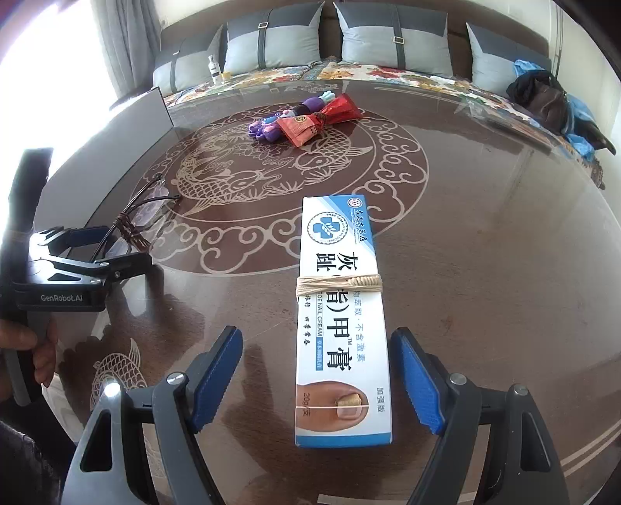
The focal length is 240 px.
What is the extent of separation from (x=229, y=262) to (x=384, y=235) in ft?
0.357

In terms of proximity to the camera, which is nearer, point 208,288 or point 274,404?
point 274,404

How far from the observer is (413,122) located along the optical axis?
0.264 m

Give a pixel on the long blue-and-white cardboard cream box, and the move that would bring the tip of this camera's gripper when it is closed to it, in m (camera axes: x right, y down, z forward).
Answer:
[341, 322], offset (0.011, -0.012, -0.025)

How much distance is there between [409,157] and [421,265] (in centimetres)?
13.4

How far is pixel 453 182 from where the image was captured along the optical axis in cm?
19.0

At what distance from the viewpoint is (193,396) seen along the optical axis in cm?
6.4

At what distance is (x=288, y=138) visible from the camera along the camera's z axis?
231mm

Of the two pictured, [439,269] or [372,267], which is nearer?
[372,267]

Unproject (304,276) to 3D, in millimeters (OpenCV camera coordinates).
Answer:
(-5, 4, 119)

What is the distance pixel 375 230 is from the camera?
6.43 inches

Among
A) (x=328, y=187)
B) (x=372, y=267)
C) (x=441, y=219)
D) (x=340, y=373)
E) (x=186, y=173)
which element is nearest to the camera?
(x=340, y=373)

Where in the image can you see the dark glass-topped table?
(485,272)

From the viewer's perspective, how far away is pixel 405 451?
3.45 inches

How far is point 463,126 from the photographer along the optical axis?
0.266m

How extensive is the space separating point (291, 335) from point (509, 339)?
13.8 centimetres

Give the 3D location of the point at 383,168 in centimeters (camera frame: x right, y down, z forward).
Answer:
(6.4, -9.2, 20.4)

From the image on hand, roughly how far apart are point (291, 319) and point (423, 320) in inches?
3.00

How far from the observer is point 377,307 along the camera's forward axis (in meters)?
0.108
